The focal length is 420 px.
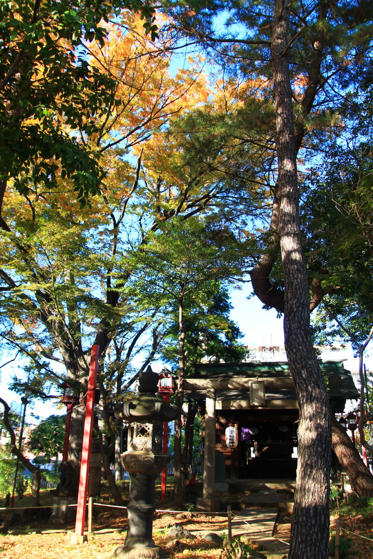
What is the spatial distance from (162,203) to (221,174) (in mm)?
2641

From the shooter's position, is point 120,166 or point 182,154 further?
point 120,166

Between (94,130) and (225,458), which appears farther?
(225,458)

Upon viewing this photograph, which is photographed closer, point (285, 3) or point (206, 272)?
point (285, 3)

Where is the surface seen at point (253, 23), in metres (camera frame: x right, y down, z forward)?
(1.59, -6.06, 10.03)

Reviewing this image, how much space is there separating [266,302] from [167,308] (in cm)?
348

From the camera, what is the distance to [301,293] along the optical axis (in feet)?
22.2

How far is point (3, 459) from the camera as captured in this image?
12500mm

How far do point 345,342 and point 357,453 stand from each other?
14.6 feet

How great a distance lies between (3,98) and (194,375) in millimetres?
14001

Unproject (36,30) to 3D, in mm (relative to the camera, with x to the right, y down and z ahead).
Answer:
(-1846, -3069, 5230)

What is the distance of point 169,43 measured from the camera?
9.04 m

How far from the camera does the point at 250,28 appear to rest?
10133mm

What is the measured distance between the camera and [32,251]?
11969 millimetres

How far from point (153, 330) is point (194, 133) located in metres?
7.06

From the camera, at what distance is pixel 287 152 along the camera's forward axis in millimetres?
7758

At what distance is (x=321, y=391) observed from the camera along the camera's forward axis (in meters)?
6.05

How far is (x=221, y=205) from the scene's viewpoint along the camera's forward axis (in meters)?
13.4

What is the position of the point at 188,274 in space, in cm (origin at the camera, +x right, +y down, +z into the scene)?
(5, -15, 1190)

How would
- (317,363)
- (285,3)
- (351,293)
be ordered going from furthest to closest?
(351,293) > (285,3) > (317,363)

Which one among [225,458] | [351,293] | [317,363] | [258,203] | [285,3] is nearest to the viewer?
[317,363]

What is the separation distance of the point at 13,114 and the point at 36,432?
13635 mm

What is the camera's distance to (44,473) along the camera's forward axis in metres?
15.0
